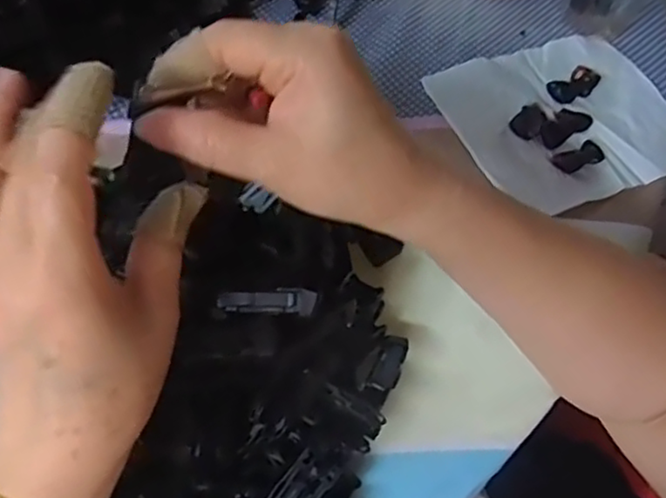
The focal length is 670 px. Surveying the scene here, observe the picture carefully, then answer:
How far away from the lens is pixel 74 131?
20.3 centimetres

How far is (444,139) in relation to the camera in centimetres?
45.0

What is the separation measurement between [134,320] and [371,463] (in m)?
0.167

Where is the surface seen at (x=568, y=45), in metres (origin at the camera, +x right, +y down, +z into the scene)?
(0.182, -0.158, 0.510)

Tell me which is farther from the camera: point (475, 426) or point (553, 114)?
point (553, 114)

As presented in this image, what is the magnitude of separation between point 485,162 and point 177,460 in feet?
0.886

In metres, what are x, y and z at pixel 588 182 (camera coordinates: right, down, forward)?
(0.167, -0.044, 0.437)

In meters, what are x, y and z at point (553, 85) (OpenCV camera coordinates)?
(0.157, -0.117, 0.474)

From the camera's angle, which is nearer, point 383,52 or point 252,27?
point 252,27

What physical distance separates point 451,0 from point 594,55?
4.76 inches

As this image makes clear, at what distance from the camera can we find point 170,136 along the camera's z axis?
0.241 metres

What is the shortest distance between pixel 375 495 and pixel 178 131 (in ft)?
0.673

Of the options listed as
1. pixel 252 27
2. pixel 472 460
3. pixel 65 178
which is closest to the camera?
pixel 65 178

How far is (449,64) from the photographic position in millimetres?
495

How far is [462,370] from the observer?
1.226ft

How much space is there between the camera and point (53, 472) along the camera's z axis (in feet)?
0.749

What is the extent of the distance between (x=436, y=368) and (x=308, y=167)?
0.570 feet

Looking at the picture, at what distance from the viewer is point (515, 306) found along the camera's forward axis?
318 millimetres

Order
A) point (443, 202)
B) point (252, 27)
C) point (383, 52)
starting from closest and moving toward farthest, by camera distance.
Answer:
point (252, 27) < point (443, 202) < point (383, 52)

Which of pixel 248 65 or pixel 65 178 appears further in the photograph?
pixel 248 65

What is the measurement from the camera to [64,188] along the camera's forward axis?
20.0cm

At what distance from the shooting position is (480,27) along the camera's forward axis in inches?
20.35
